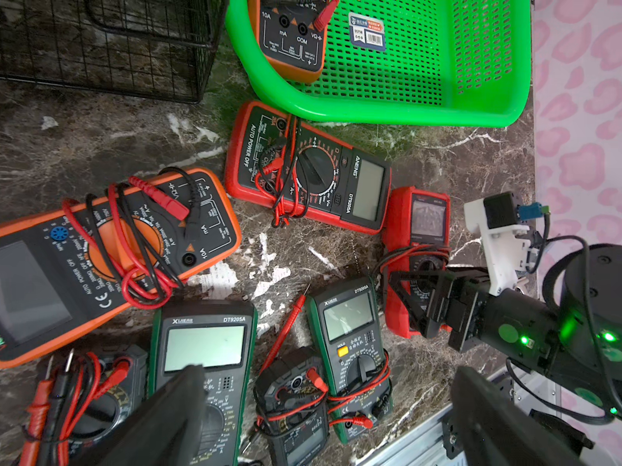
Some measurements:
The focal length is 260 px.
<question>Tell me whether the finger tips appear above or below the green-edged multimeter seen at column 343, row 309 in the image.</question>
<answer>Below</answer>
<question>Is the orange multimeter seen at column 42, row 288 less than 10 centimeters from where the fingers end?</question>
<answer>No</answer>
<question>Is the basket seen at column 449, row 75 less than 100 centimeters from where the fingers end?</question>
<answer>Yes</answer>
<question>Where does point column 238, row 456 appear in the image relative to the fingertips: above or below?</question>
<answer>Below</answer>
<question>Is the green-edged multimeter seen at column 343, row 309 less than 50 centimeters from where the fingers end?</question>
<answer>Yes</answer>
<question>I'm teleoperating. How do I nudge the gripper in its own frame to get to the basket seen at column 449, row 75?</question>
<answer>Right 18.3 centimeters, up 10.9 centimeters, forward 38.8 centimeters</answer>
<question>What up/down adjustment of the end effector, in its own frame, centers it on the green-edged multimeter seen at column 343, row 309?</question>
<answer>Down 12.0 centimeters</answer>
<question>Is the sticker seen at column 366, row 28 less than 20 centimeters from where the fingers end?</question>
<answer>No</answer>
